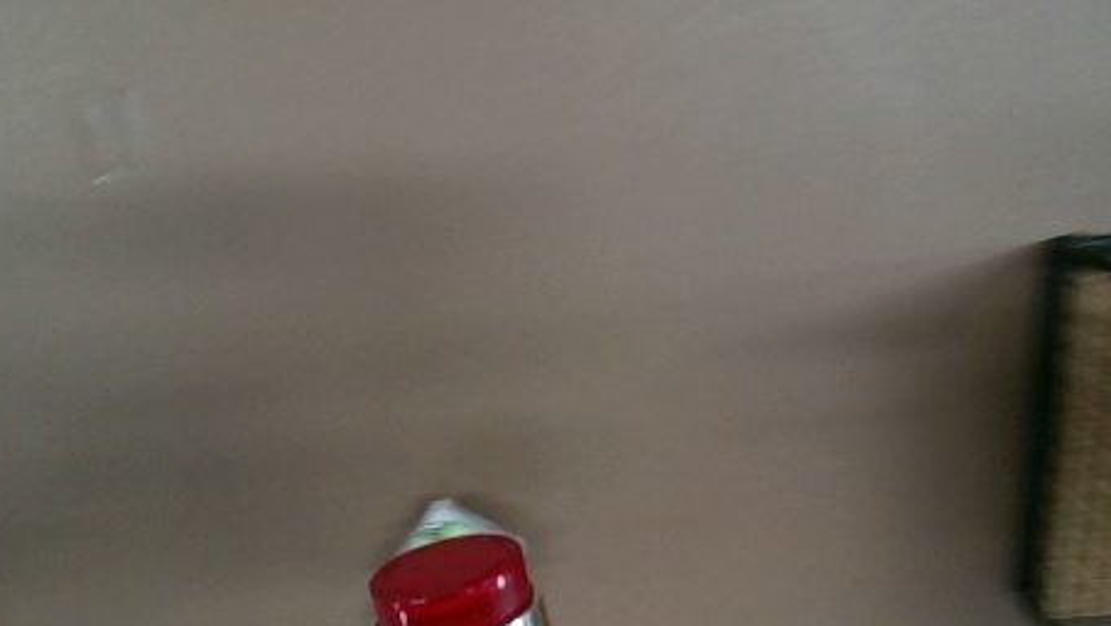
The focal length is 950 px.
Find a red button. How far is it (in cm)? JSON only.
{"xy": [445, 595], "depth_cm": 13.2}
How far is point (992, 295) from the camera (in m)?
0.370
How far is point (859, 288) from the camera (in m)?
0.367
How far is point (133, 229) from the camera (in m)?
0.351
